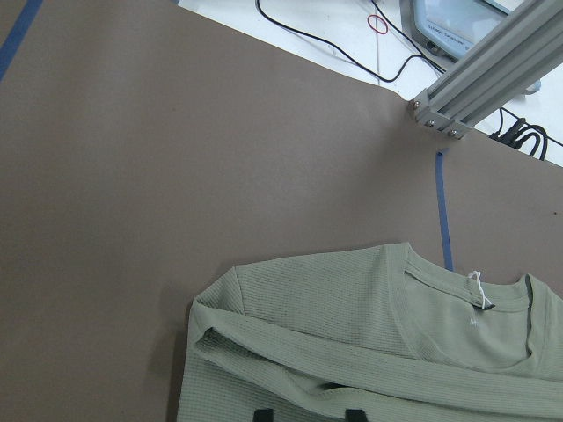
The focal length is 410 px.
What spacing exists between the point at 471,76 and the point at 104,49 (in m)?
0.327

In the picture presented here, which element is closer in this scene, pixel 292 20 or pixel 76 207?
pixel 76 207

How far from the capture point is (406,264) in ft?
1.206

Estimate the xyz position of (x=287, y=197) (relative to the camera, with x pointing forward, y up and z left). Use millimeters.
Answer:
(343, 13, -4)

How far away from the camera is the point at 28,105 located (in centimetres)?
28.3

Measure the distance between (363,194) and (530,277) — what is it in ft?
0.683

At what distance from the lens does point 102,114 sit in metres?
0.303

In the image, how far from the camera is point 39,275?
24.4 cm

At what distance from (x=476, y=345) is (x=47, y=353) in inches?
13.20

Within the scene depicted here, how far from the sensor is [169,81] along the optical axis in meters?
0.340

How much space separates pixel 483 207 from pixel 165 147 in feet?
1.113

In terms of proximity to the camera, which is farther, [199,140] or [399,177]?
[399,177]

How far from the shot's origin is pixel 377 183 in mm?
393

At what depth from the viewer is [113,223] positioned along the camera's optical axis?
0.901 ft

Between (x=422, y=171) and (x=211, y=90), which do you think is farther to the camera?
(x=422, y=171)

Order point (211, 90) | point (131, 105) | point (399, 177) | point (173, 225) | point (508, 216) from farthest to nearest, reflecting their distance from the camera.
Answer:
1. point (508, 216)
2. point (399, 177)
3. point (211, 90)
4. point (131, 105)
5. point (173, 225)

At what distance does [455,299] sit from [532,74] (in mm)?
220

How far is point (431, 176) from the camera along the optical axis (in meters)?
0.431

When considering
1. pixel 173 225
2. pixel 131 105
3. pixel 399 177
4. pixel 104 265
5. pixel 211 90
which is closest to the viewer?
pixel 104 265

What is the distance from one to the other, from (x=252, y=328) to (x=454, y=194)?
274 millimetres

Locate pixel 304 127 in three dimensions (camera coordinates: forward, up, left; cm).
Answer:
(38.3, 8.1, -2.1)

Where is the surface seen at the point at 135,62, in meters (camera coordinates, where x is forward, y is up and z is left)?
(0.334, 0.123, 0.119)

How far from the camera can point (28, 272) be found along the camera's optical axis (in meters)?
0.243
